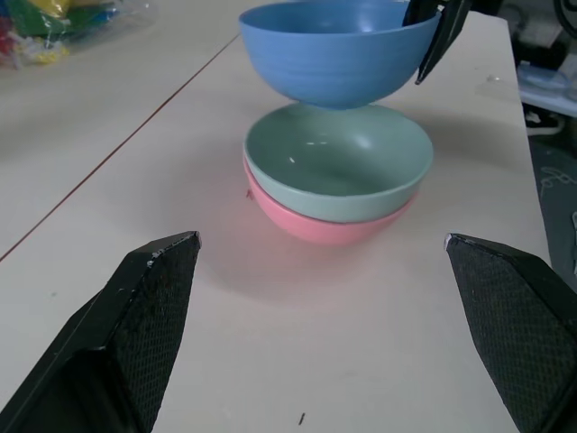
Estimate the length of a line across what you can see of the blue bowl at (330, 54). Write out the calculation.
Real size: about 10.6 cm
Endpoints: (249, 54), (425, 54)
Size in pixels = 425 - 249 = 176 px
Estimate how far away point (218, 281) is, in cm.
23.0
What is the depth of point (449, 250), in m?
0.100
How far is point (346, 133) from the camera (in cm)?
28.6
